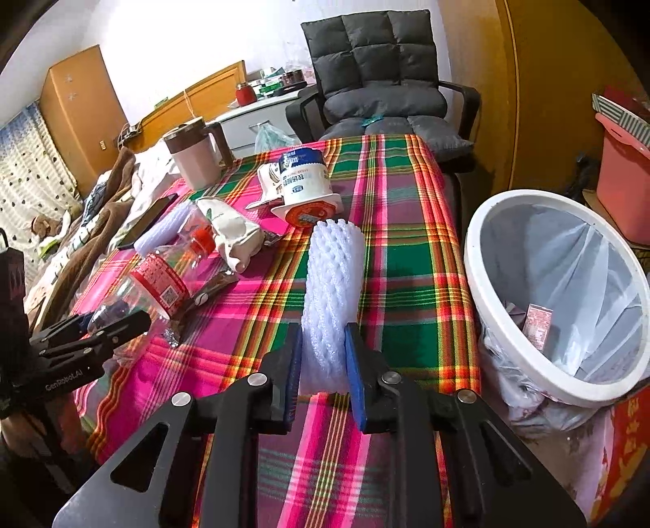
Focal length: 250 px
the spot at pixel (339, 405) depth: 130 millimetres
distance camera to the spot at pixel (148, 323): 164 millimetres
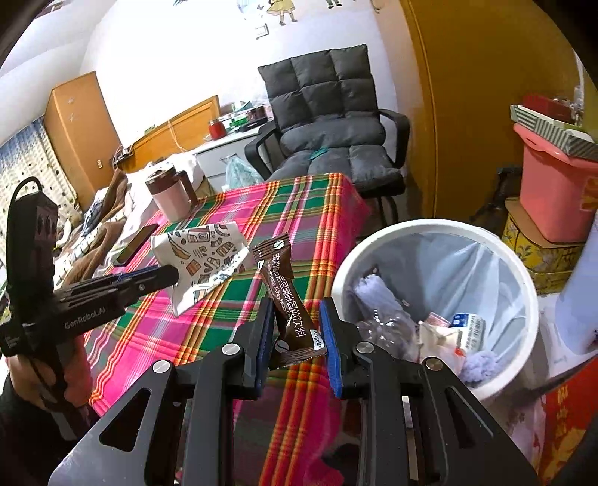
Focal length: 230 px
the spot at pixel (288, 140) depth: 843 millimetres
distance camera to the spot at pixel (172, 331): 260 millimetres
